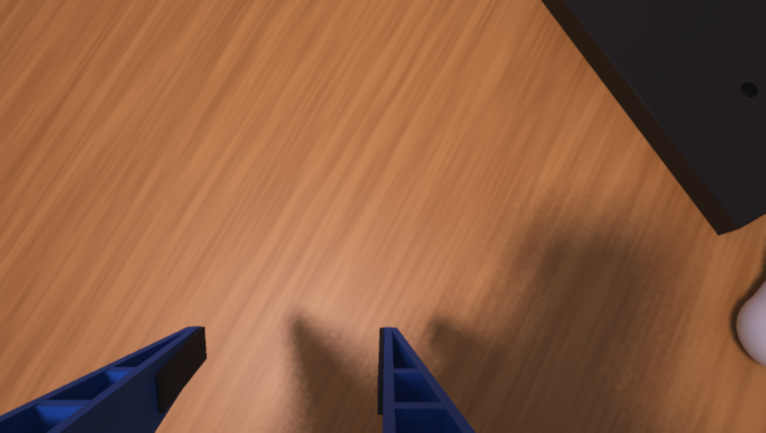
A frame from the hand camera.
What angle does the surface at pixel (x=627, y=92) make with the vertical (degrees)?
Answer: 1°
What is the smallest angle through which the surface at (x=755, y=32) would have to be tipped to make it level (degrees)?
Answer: 0°
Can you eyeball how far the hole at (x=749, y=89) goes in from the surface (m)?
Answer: 0.004 meters
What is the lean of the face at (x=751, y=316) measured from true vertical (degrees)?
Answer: 10°
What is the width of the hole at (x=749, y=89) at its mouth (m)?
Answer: 0.005 meters
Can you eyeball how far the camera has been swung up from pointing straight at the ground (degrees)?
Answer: 14°
